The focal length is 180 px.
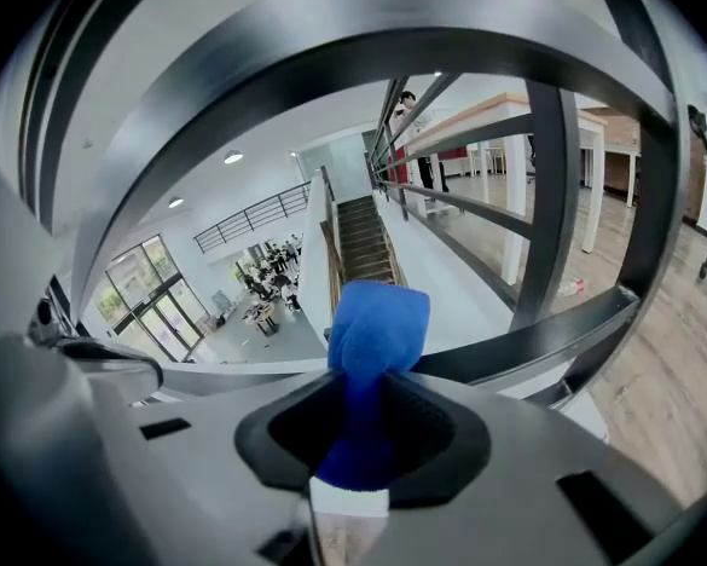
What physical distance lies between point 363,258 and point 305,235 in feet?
5.87

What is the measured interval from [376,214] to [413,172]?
377.0 centimetres

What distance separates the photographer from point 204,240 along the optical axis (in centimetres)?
658.1

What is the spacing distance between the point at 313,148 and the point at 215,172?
379.6 centimetres

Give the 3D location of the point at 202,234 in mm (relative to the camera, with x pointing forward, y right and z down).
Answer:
(6493, -6524, -2055)

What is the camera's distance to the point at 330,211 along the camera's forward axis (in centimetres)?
506.7

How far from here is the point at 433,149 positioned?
0.53 meters

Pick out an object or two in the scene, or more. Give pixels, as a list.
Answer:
- blue cloth [374, 331]

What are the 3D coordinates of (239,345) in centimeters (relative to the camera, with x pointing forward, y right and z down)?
(540.7, -377.8, 207.1)

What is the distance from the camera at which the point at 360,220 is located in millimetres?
5110

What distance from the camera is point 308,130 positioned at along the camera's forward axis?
454.9cm

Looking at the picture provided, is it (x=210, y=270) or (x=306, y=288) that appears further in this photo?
(x=210, y=270)

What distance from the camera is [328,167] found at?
6.54 m

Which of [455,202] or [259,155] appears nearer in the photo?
[455,202]

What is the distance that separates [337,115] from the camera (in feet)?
14.09

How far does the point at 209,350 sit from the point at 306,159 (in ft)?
26.81

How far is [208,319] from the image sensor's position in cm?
671.6

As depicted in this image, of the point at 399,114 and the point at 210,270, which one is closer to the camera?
the point at 399,114
